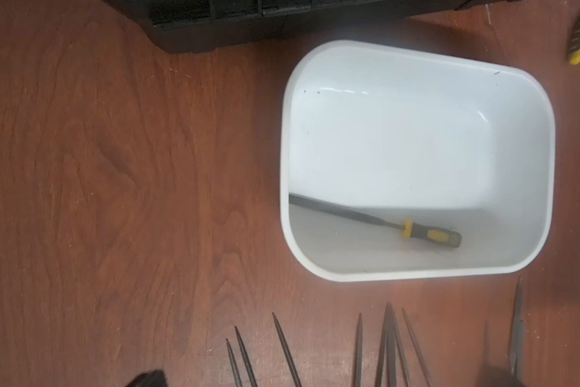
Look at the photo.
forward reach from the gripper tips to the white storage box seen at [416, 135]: 25.5cm.
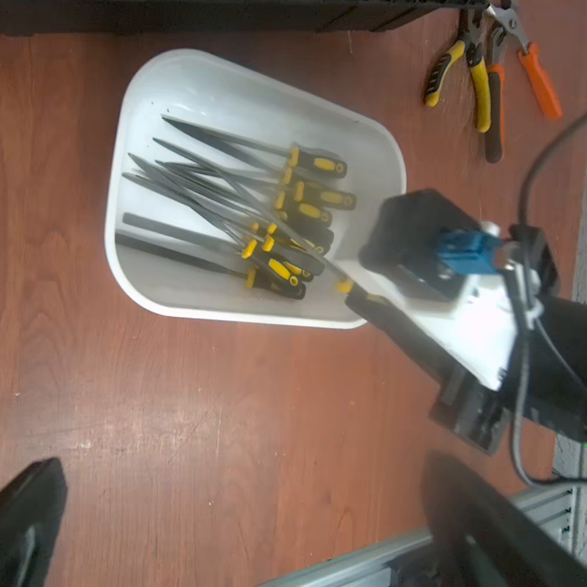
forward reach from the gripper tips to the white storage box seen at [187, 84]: 25.1cm.
